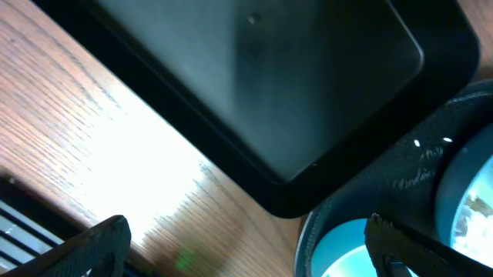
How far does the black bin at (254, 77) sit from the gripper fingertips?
My estimate: 13.5 centimetres.
